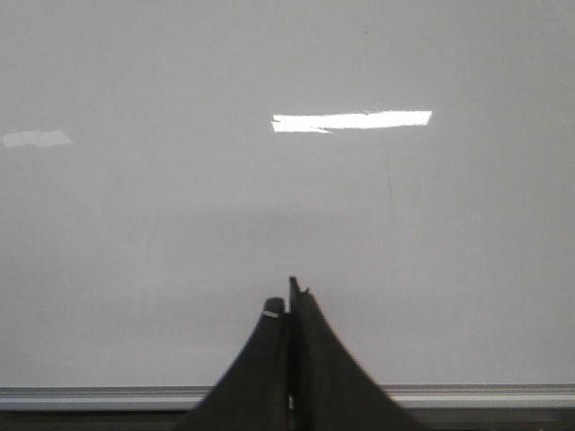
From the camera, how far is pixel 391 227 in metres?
0.35

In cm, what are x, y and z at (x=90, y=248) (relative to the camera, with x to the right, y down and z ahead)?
(-15.3, 2.6, 35.9)

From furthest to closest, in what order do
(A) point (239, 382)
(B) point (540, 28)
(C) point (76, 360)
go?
(C) point (76, 360), (B) point (540, 28), (A) point (239, 382)

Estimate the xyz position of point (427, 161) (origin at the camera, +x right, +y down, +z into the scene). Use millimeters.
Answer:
(103, -40, 340)

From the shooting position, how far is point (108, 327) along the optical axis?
1.207ft

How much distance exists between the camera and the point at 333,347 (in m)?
0.09

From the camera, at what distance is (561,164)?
33.7cm

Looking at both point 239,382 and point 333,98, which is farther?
point 333,98

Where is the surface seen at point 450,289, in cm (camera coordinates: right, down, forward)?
(12.4, 5.6, 35.3)

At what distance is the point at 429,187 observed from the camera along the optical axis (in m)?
0.34

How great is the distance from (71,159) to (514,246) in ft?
1.12

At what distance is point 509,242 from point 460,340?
8.3 centimetres

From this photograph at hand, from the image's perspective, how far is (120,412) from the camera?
38.6 cm

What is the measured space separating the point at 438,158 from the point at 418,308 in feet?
0.38

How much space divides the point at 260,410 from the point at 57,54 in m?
0.36

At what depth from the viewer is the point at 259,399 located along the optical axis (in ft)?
0.23

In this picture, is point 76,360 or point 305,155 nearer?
point 305,155

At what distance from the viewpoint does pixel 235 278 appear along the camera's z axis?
1.174 ft

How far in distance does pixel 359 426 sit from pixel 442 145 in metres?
0.30

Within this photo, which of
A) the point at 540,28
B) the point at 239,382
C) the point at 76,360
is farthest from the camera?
the point at 76,360

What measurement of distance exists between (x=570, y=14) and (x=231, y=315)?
33.0 centimetres

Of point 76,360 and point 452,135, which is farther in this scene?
point 76,360

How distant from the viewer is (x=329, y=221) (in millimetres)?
349
